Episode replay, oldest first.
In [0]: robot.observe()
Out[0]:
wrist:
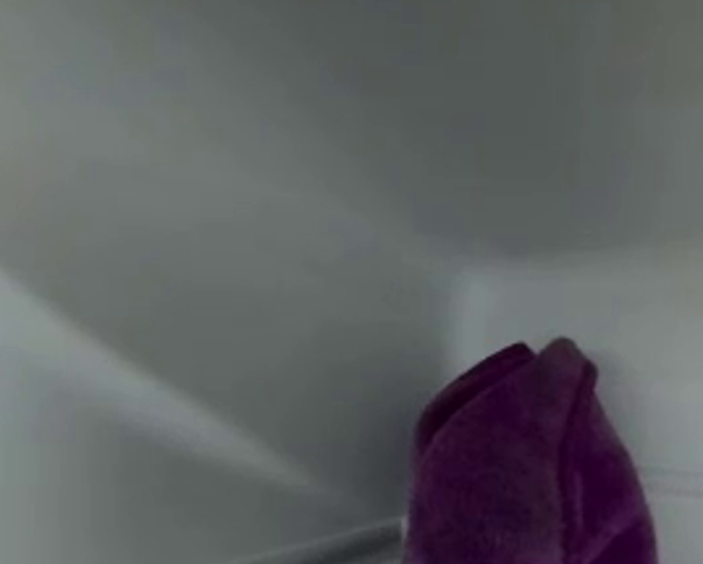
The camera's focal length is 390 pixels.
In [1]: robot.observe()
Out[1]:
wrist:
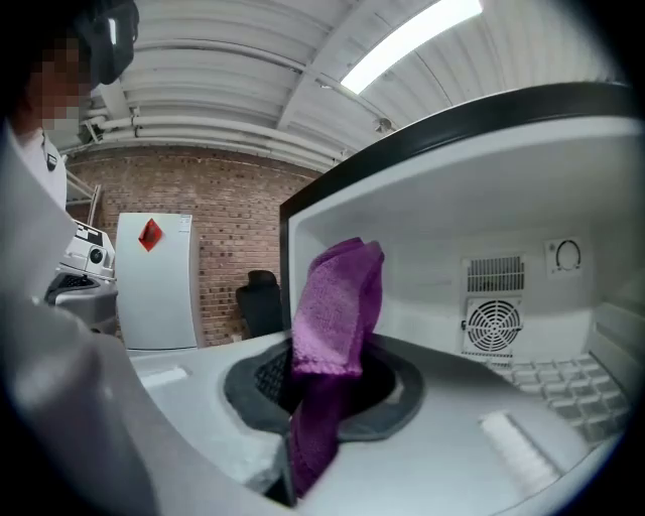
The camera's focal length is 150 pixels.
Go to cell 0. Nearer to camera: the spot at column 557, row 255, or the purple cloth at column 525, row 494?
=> the purple cloth at column 525, row 494
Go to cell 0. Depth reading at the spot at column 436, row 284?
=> roughly 143 mm
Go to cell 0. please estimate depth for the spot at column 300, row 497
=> roughly 114 mm
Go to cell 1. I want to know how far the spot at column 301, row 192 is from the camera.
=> roughly 122 mm
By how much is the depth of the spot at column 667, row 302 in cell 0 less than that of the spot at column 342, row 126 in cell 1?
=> 1427 mm
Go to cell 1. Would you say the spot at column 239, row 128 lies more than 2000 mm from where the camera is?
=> nope
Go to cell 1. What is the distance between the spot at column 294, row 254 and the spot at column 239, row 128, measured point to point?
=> roughly 1645 mm
